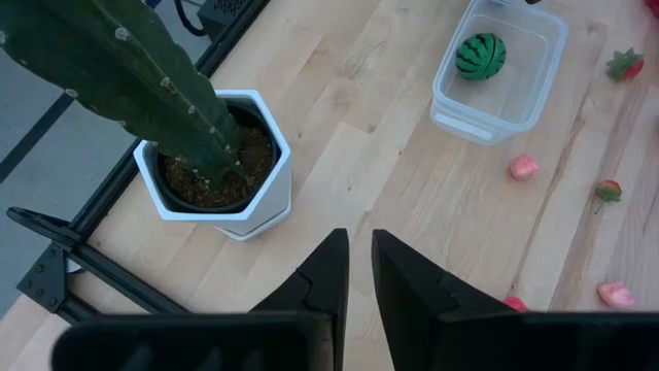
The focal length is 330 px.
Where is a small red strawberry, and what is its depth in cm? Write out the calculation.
Pixel: (625, 65)
Edges: (622, 53), (627, 78)
Size in pixels = sqrt((627 - 622)**2 + (78 - 53)**2) = 25 px
True size ~ 3.5 cm
Distance from the camera = focal length * true size / size in pixels = 330 * 3.5 / 25 = 46.2 cm
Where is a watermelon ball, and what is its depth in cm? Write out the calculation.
Pixel: (481, 51)
Edges: (481, 34), (481, 79)
Size in pixels = 79 - 34 = 45 px
True size ~ 5.8 cm
Distance from the camera = focal length * true size / size in pixels = 330 * 5.8 / 45 = 42.5 cm
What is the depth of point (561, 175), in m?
0.43
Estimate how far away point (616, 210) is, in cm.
41.3
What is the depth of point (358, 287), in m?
0.40
